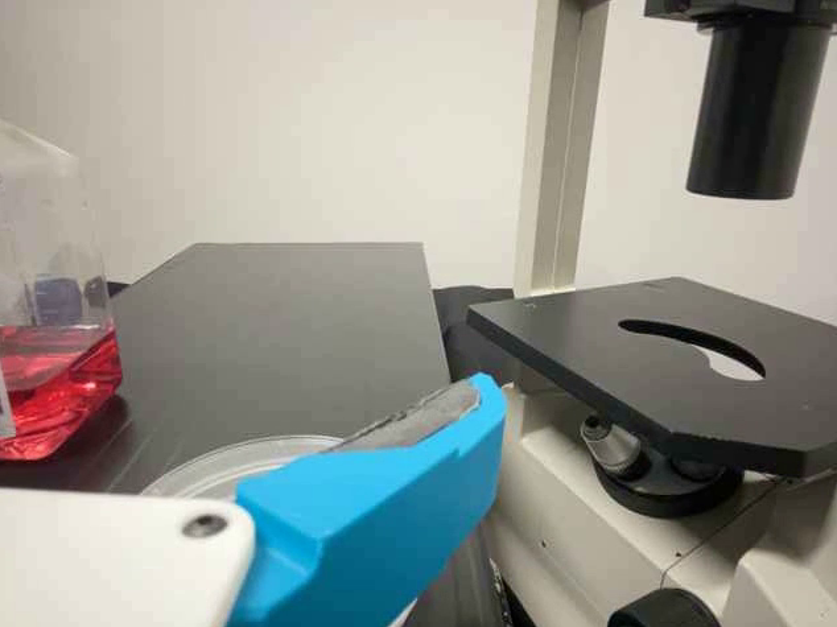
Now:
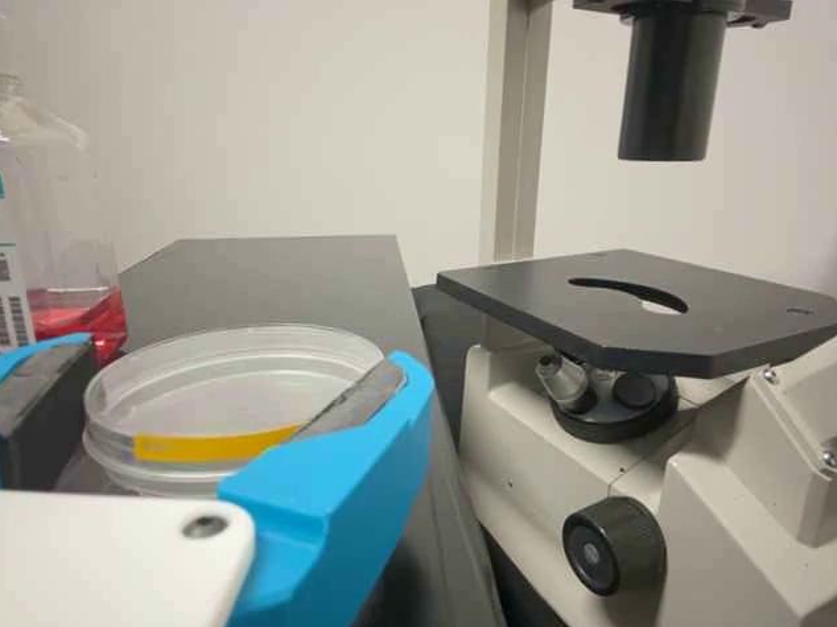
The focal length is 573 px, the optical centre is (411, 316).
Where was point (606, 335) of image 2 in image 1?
[673, 415]
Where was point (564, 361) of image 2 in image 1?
[615, 427]
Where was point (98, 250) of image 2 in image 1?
[89, 283]
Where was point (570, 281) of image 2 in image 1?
[621, 325]
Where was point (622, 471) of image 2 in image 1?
[678, 557]
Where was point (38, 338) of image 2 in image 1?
[12, 392]
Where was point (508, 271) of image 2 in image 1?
[548, 306]
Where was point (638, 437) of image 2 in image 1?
[696, 513]
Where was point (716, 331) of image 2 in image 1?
[804, 409]
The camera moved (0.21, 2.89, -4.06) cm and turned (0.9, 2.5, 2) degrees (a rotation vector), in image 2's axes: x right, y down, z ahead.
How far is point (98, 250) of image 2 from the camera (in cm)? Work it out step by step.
Same point in image 1: (89, 283)
Lens distortion: small
With the camera's turn undone = (89, 283) rotated by (-0.9, -2.5, -2) degrees = (55, 303)
Parallax in y = 303 - 250 = 53 px
Pixels from centre = 303 - 316 = -13 px
Depth = (focal length * move down - pixels from centre * move ahead) / parallax = (573 * 2.89 - (-13) * (-4.06)) / 53 = (1655.97 - 52.78) / 53 = 1603.19 / 53 = 30.2 cm
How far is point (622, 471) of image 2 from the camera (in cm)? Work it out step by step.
Same point in image 1: (678, 557)
Lens distortion: small
With the camera's turn undone = (678, 557) rotated by (-0.9, -2.5, -2) degrees = (658, 554)
Parallax in y = 554 - 471 = 83 px
Pixels from centre = 554 - 316 = 238 px
Depth = (focal length * move down - pixels from centre * move ahead) / parallax = (573 * 2.89 - 238 * (-4.06)) / 83 = (1655.97 - (-966.28)) / 83 = 2622.25 / 83 = 31.6 cm
